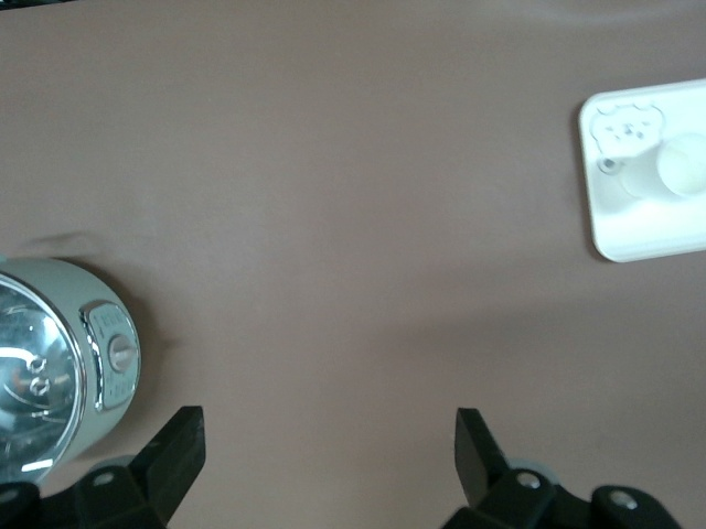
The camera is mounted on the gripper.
depth of the tray at (629, 237) relative to the surface at (119, 371), how much more
a) 4.0 inches b) 5.9 inches c) 2.7 inches
a) 4.0 inches
depth of the surface at (270, 53) relative to the surface at (193, 450), how much more
a) 15.9 inches b) 22.8 inches
a) 15.9 inches
Give me the range from the camera to the surface at (638, 294).
a) 43.9 inches b) 22.8 inches
b) 22.8 inches
Check whether the distance from the camera to the surface at (300, 334) is below 30 inches.
a) No b) Yes
b) Yes
Could you tell me how far apart the tray at (629, 237) and the surface at (638, 294) really are?
a) 3.1 inches b) 6.5 inches
a) 3.1 inches
Could you estimate how far the surface at (11, 244) is from the camera?
a) 21.4 inches b) 3.6 inches c) 11.8 inches d) 6.5 inches
a) 21.4 inches
Distance of the surface at (140, 139) from the lens?
a) 21.5 inches b) 43.3 inches c) 15.1 inches d) 30.5 inches
a) 21.5 inches
